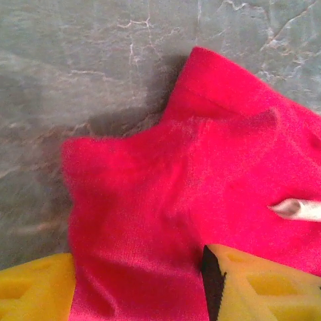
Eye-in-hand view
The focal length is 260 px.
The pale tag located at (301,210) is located 0.09 m from the end effector's fingertips.
